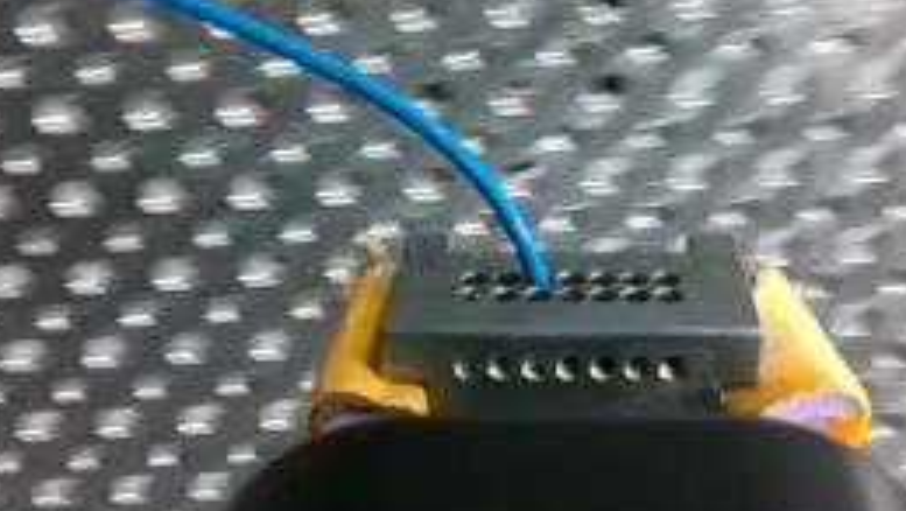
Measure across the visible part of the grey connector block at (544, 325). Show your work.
Real size ≈ 3.9 cm
Edges: (386, 325), (757, 325)
Apparent size = 757 − 386 = 371 px
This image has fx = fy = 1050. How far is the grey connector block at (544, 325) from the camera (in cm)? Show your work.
Depth = focal length × real size / apparent size = 1050 × 3.9 / 371 = 11.0 cm
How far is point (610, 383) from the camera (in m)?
0.111
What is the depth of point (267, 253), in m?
0.246
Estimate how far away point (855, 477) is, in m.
0.078
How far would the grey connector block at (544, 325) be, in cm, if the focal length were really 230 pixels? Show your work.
Depth = focal length × real size / apparent size = 230 × 3.9 / 371 = 2.4 cm
